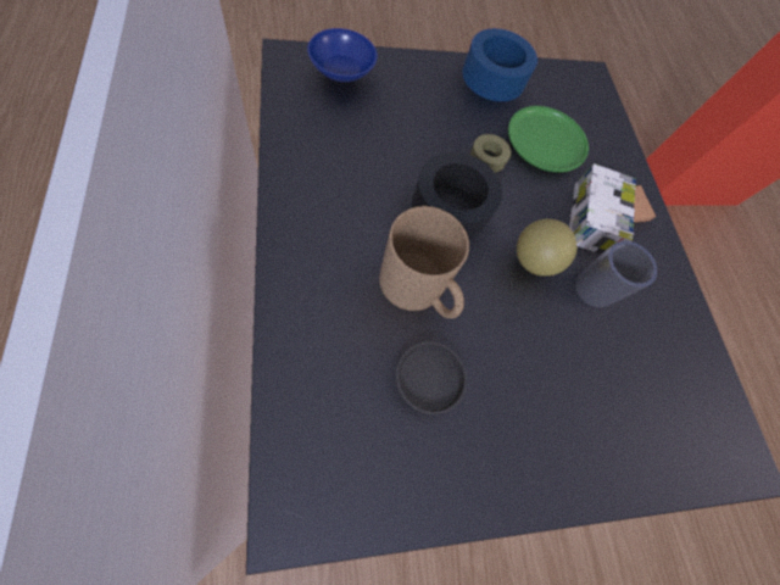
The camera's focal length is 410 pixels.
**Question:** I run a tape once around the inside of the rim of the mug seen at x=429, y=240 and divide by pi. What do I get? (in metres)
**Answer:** 0.083

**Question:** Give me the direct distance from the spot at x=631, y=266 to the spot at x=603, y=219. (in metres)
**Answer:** 0.073

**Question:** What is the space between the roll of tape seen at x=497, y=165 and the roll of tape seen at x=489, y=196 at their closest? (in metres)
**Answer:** 0.032

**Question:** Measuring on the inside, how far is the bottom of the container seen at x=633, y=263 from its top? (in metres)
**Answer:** 0.074

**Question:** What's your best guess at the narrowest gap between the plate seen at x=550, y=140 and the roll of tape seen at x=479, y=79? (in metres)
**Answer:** 0.032

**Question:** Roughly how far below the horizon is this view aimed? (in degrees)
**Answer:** 65

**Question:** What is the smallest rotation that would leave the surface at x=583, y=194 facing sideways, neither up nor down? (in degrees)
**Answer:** 0

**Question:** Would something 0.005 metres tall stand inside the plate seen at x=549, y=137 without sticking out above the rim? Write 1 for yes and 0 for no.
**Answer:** 1

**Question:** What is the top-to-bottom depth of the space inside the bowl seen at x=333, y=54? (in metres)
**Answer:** 0.028

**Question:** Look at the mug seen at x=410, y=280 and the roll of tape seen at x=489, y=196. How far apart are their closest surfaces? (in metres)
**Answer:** 0.034

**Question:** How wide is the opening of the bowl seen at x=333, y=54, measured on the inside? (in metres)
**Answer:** 0.102

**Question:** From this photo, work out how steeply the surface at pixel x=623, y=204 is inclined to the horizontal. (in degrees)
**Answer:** 0

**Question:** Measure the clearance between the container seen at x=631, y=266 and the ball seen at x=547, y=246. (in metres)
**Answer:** 0.026

